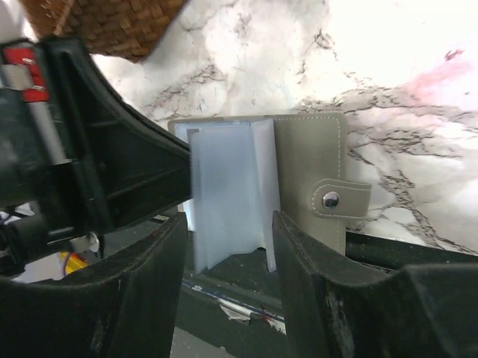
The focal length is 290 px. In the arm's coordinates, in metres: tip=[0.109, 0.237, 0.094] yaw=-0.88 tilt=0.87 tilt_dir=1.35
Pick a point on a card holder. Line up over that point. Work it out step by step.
Card holder: at (306, 165)
Going straight down, the gripper lands at: (287, 191)
Gap right in the image: about 0.014 m
Gap up in the image: about 0.020 m
Image right, in the arm's axes = (cos(yaw), sin(yaw)) = (cos(-0.88), sin(-0.88)) = (0.637, -0.771)
Image up, in the arm's axes = (-sin(yaw), cos(yaw)) = (0.771, 0.637)
Move = gap right * image right + gap up * image up = 0.014 * (0.637, -0.771) + 0.020 * (0.771, 0.637) = (0.024, 0.002) m
Goal = tip + move = (0.109, 0.237) + (0.024, 0.002) = (0.133, 0.239) m
Distance to move = sqrt(0.024^2 + 0.002^2) = 0.024 m
Lined up to begin with (within 0.02 m)? 0.024 >= 0.02, so no
